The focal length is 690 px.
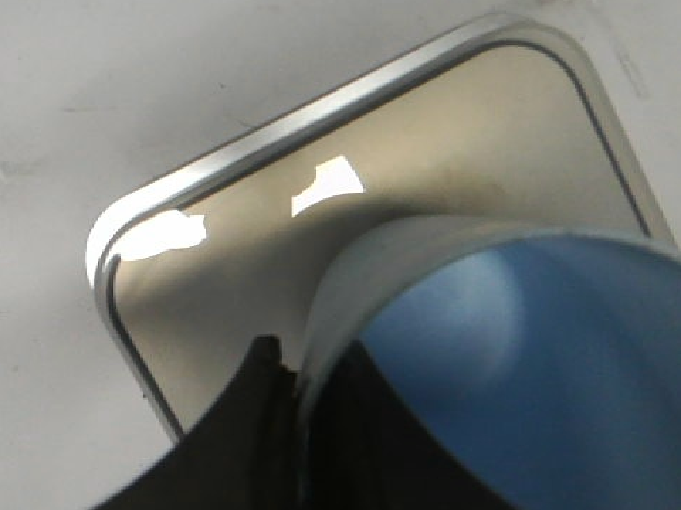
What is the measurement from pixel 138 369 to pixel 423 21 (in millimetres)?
131

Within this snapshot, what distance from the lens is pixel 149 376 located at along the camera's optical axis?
17.6 cm

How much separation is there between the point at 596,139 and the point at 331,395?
11.5 centimetres

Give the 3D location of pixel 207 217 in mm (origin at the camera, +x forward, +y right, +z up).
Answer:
(171, -33, 9)

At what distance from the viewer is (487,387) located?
195mm

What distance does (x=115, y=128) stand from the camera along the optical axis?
0.665ft

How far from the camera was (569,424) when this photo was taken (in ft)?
0.571

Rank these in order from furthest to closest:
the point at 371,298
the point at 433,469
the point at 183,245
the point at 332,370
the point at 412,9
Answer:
the point at 412,9
the point at 183,245
the point at 371,298
the point at 332,370
the point at 433,469

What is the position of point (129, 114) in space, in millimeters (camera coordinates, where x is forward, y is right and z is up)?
(203, -62, 42)

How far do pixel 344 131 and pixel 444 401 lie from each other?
81mm

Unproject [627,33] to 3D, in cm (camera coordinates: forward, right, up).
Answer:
(22.1, 9.0, 7.0)

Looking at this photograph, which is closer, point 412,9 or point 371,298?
point 371,298

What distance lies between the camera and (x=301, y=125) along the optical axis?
0.568 ft

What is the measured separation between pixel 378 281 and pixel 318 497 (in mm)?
61

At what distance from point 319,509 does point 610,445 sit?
3.57 inches

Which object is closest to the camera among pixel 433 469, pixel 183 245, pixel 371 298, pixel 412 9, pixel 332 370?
pixel 433 469

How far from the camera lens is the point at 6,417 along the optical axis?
20.8 cm

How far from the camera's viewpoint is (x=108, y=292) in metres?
0.172

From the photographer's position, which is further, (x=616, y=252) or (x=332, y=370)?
(x=616, y=252)

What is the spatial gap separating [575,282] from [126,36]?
0.143m

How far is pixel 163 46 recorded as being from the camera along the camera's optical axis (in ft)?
0.664

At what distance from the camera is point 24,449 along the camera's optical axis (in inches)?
8.27

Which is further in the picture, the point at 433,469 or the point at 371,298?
the point at 371,298
